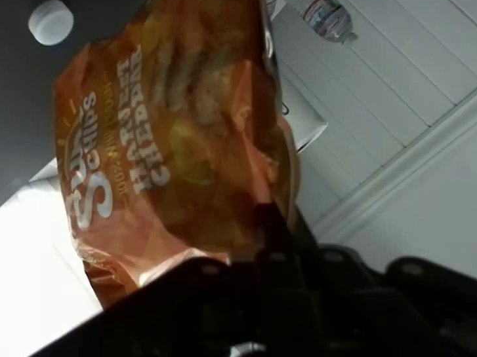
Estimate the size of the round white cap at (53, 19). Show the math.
Physical span: about 2.6 cm
Edge pixels: (35, 38), (66, 7)
Span in pixels = sqrt((66 - 35)^2 + (38 - 7)^2) = 44 px
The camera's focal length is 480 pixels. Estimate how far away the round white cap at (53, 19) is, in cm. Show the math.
Distance from the camera = focal length * physical span / span in pixels = 480 * 2.6 / 44 = 28.4 cm
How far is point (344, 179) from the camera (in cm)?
140.7
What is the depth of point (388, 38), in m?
1.282
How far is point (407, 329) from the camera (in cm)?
9.1
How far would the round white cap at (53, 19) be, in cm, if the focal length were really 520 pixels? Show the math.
Distance from the camera = focal length * physical span / span in pixels = 520 * 2.6 / 44 = 30.7 cm
